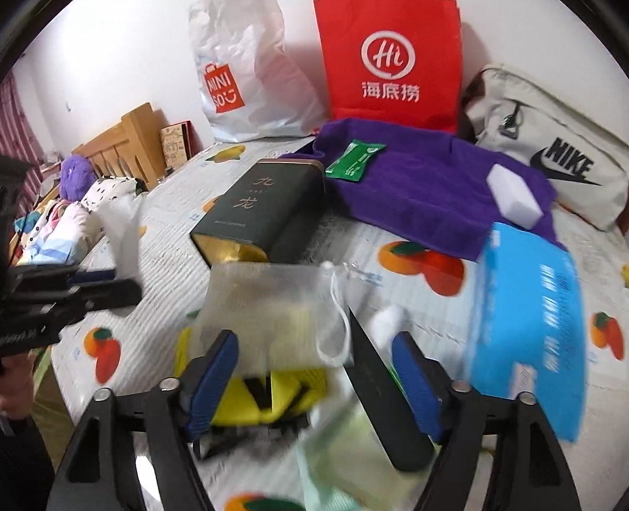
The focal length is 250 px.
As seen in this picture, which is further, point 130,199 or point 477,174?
point 477,174

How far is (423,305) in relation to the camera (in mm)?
187

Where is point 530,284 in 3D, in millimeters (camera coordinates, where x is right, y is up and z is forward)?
(141, -16, 119)

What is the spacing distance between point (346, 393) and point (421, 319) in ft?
0.292

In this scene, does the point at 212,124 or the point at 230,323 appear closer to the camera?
the point at 230,323

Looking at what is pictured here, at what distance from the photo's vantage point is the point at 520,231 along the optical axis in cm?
14.9

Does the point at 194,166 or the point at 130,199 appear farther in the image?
the point at 194,166

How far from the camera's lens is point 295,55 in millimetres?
430

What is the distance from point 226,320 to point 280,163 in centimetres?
16.2

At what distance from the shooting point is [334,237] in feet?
0.820

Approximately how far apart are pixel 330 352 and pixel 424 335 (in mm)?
84

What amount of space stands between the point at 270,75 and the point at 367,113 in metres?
0.179

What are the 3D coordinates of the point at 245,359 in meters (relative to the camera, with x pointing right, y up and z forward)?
(-0.039, -0.059, 0.131)

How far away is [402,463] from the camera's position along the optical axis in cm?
7.8

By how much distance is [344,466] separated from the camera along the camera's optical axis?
0.296 ft

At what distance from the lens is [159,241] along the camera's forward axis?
0.291m

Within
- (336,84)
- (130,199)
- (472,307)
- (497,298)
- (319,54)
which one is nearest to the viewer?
(497,298)

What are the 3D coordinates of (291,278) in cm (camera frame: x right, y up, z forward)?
(-1.6, -1.6, 17.2)

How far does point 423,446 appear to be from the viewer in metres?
0.082

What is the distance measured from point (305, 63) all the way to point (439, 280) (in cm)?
52.2

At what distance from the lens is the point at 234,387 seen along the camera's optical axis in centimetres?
13.7

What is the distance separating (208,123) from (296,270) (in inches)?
29.34

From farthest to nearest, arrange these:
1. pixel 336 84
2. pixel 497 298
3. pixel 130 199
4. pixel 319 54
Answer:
pixel 319 54 → pixel 336 84 → pixel 130 199 → pixel 497 298
